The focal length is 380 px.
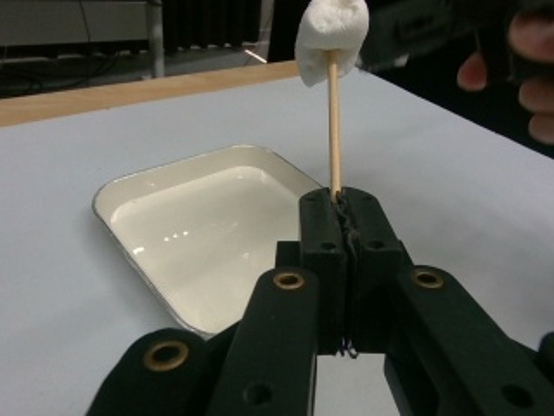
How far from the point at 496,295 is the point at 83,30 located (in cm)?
174.7

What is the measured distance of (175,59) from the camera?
2.17 m

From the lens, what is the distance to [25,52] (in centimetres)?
174.0

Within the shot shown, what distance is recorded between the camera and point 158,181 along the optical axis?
287 mm

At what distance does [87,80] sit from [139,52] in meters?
0.43

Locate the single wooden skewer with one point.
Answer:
(333,130)

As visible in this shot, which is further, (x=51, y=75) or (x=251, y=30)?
(x=251, y=30)

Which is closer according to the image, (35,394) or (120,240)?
(35,394)

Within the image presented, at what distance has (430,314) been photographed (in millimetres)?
63

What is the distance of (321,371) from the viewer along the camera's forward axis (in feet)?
0.64

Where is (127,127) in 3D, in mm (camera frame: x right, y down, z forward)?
(-139, -75, 358)

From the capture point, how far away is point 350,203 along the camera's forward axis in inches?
3.93

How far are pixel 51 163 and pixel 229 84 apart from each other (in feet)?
0.86

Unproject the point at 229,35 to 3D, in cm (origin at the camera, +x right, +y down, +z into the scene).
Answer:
(-29.2, -107.0, 235.2)

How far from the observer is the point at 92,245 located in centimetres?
24.4

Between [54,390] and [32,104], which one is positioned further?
[32,104]

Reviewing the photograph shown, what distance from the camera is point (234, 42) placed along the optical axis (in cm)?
240.2

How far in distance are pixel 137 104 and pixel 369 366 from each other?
337 mm
